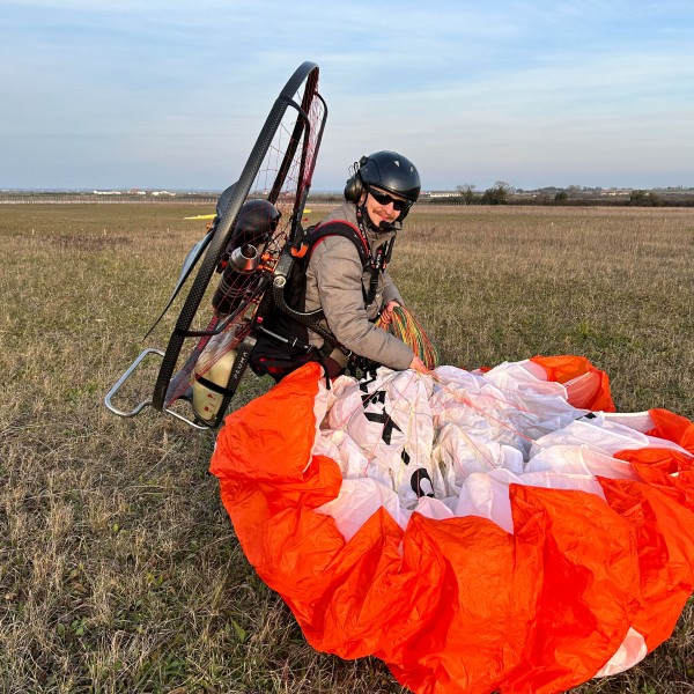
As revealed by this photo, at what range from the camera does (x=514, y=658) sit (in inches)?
85.4

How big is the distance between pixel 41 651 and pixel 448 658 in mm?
1760

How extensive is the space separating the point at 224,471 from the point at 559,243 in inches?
673

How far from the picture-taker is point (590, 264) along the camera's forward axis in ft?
42.9

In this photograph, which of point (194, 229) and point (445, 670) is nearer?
point (445, 670)

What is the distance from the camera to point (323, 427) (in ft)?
10.7

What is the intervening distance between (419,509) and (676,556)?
3.25ft

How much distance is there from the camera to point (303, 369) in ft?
10.3

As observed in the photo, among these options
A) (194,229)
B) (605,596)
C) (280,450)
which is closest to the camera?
(605,596)

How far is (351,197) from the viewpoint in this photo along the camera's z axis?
10.6 ft

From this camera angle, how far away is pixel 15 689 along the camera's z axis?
2.40 meters

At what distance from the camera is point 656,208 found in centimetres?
4581

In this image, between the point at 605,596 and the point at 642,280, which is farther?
the point at 642,280

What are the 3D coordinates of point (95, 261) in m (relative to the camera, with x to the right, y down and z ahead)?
(-5.45, -1.84, 13.07)

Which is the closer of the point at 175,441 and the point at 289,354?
the point at 289,354

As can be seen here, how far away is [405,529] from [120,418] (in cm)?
316

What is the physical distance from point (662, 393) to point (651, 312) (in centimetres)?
351

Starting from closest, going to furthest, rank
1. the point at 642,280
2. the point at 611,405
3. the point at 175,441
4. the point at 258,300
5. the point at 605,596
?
the point at 605,596, the point at 258,300, the point at 611,405, the point at 175,441, the point at 642,280

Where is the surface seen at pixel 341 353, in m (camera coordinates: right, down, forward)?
(-0.03, 0.04, 3.41)

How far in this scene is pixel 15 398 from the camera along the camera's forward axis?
16.9 feet

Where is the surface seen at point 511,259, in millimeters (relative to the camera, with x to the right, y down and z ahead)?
(3856, -2043, 14117)

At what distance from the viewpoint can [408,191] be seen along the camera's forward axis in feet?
10.3

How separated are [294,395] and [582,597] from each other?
1470 mm
